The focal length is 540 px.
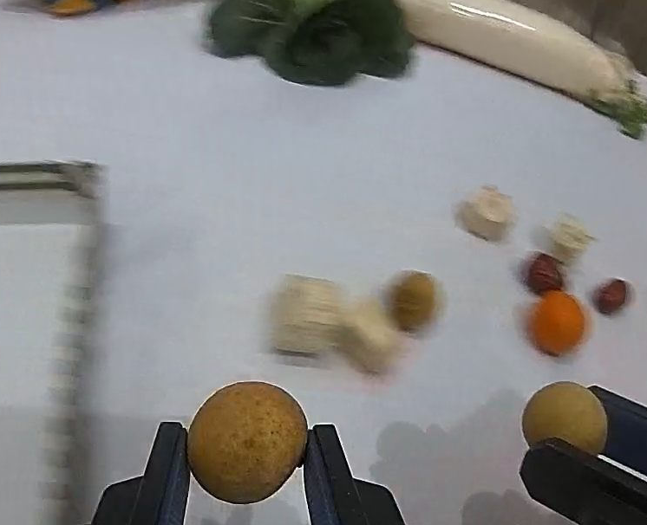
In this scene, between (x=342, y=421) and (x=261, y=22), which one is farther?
(x=261, y=22)

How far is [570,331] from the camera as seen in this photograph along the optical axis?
24.1 centimetres

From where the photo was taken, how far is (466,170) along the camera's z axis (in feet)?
1.125

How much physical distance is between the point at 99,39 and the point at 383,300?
301 millimetres

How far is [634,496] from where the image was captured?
0.334 feet

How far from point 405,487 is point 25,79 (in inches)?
13.51

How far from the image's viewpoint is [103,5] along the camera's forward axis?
0.401 meters

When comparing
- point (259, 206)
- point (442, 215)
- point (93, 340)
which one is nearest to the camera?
point (93, 340)

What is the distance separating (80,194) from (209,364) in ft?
0.321

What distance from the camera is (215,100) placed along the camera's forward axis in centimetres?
33.2

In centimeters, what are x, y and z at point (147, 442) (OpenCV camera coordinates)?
(-6.2, 6.4, 17.6)

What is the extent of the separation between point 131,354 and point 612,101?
517 millimetres

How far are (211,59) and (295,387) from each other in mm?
267

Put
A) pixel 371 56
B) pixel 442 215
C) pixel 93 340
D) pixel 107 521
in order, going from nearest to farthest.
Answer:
pixel 107 521 < pixel 93 340 < pixel 442 215 < pixel 371 56

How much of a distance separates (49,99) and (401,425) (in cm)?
28.6

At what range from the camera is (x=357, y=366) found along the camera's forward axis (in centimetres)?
22.1

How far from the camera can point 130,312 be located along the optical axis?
0.211m

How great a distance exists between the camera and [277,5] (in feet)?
1.267

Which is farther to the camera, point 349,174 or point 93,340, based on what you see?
point 349,174

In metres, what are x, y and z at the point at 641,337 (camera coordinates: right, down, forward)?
(0.196, 0.040, 0.284)

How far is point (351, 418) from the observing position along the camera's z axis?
0.204 meters

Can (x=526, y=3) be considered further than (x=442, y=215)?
Yes

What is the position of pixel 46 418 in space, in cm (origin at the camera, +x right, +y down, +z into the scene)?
(-10.0, 5.6, 16.9)
